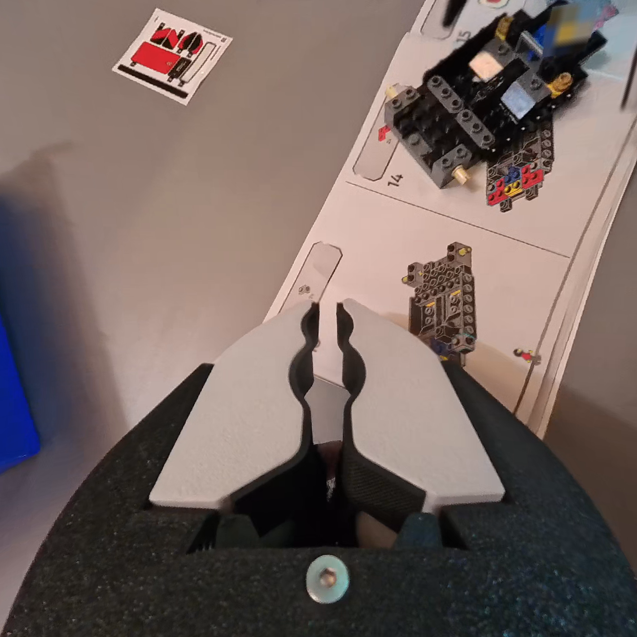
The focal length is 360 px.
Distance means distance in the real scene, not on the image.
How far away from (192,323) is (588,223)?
197 millimetres

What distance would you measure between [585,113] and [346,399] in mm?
181

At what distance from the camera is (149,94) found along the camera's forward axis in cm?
23.6

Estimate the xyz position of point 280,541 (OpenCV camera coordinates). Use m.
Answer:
(-0.016, 0.098, 0.156)

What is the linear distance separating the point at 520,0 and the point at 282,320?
0.742 feet

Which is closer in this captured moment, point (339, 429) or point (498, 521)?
point (498, 521)

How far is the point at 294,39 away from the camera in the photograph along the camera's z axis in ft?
0.736

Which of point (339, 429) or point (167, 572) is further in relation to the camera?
point (339, 429)

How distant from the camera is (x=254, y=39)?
23.0cm

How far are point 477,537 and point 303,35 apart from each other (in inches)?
10.50

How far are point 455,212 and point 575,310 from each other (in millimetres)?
70

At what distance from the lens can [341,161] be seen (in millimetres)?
197

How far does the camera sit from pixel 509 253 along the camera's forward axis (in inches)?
6.59

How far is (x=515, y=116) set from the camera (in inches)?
6.88

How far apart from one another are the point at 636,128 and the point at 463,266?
0.104m

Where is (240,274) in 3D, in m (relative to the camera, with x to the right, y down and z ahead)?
(-0.040, -0.022, 0.193)

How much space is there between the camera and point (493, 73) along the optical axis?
0.588 ft

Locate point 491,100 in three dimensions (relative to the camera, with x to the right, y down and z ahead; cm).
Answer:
(8.5, -10.5, 17.7)

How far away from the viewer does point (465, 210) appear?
0.177 meters

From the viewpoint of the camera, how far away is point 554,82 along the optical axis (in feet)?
0.548
